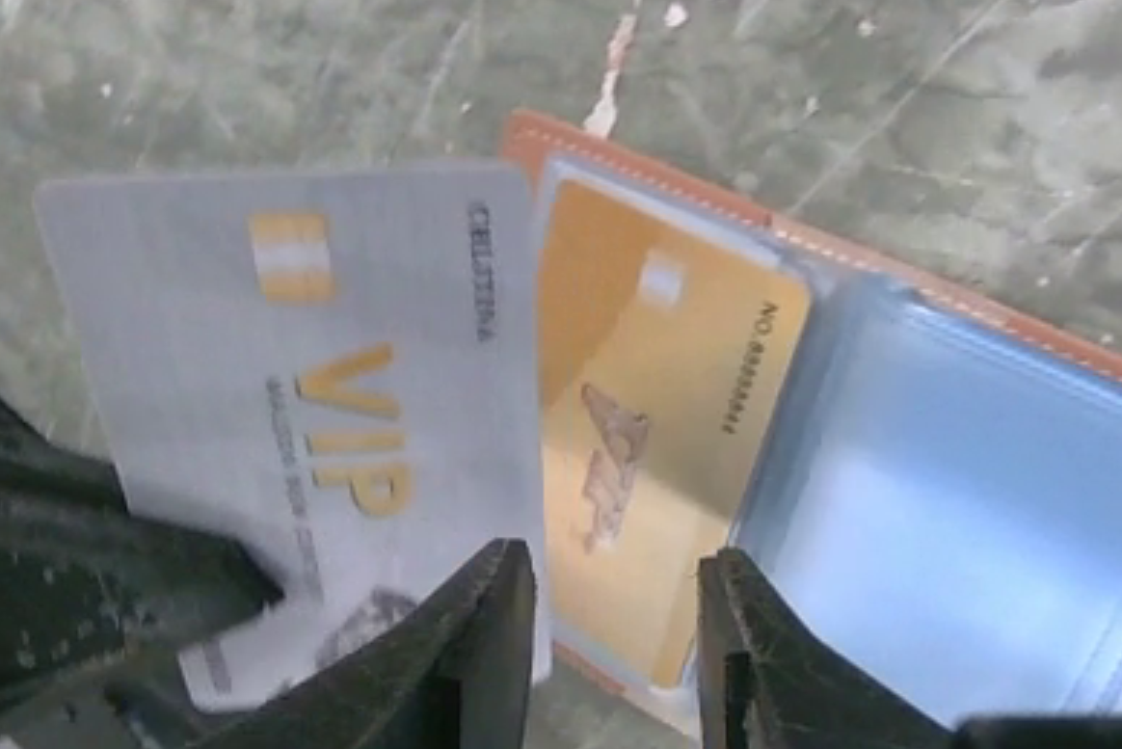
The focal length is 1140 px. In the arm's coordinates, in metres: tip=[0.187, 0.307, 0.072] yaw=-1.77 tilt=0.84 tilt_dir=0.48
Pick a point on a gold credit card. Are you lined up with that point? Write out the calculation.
Gold credit card: pixel (672, 331)
Going straight down, the gripper lands at: (828, 454)
Error right in the image ~ -0.028 m
Error up in the image ~ 0.019 m
Image right, in the arm's axes = (cos(yaw), sin(yaw)) = (cos(-1.77), sin(-1.77)) = (-0.198, -0.980)
Image up, in the arm's axes = (-sin(yaw), cos(yaw)) = (0.980, -0.198)
Move = error right * image right + error up * image up = -0.028 * (-0.198, -0.980) + 0.019 * (0.980, -0.198) = (0.024, 0.024) m
New position = tip + move = (0.187, 0.307) + (0.024, 0.024) = (0.211, 0.331) m
Distance to move = sqrt(0.024**2 + 0.024**2) = 0.034 m
Lined up (within 0.02 m)? 0.034 >= 0.02, so no
